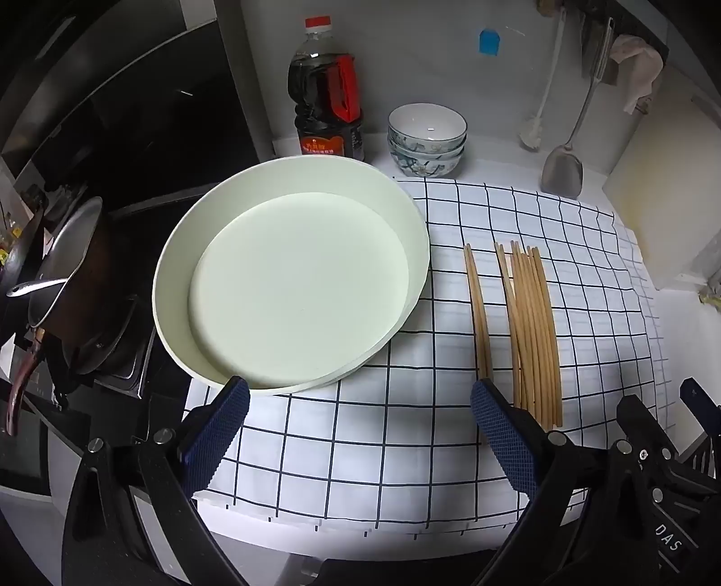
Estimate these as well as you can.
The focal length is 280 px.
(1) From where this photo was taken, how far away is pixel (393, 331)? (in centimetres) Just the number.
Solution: 20.0
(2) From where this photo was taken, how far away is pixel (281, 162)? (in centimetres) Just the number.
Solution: 31.4
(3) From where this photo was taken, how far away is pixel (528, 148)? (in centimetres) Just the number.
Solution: 39.4
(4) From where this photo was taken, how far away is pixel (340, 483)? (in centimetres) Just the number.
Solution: 21.3
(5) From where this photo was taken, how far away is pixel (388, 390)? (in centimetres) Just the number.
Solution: 25.7
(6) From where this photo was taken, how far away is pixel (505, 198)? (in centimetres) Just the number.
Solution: 35.6
